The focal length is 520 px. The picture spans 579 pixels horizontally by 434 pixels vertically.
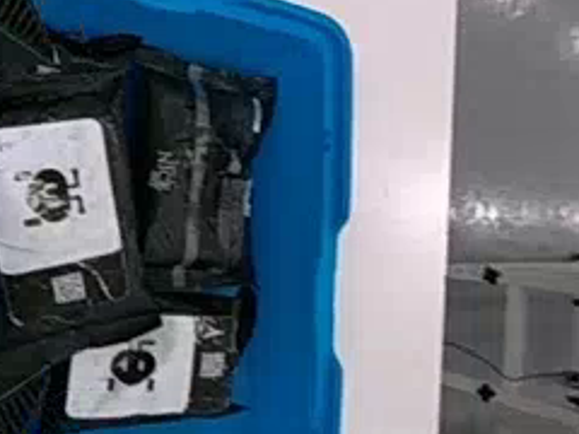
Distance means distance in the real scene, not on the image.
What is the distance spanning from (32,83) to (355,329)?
0.294 m

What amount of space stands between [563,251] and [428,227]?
1869 millimetres

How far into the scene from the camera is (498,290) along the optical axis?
1.812 m

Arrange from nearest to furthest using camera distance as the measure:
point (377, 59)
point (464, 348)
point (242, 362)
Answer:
point (242, 362) → point (377, 59) → point (464, 348)

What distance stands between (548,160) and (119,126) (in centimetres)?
204.3

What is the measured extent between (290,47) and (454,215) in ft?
4.993

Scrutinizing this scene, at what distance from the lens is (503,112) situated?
1.855m

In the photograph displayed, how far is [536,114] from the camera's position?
1.966m

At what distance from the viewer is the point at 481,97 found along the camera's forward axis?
1789 mm

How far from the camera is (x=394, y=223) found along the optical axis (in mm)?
441

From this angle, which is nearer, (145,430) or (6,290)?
(6,290)

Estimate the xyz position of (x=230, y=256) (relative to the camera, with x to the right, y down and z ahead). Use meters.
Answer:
(-0.037, 0.024, 0.318)

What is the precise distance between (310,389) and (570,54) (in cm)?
217.6

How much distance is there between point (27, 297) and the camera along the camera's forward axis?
0.777 ft

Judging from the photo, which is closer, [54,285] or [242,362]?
[54,285]

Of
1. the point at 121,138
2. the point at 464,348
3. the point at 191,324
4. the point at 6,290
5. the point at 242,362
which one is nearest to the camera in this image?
the point at 6,290

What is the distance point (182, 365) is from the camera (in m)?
0.295

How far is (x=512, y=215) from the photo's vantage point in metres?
1.900

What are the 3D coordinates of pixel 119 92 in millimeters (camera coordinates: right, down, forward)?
(-90, -66, 268)

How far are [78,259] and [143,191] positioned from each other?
0.057m

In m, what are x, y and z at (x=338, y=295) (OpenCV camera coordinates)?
(0.037, 0.061, 0.409)

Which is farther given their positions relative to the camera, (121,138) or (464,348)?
(464,348)

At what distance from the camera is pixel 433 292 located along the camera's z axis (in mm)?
471
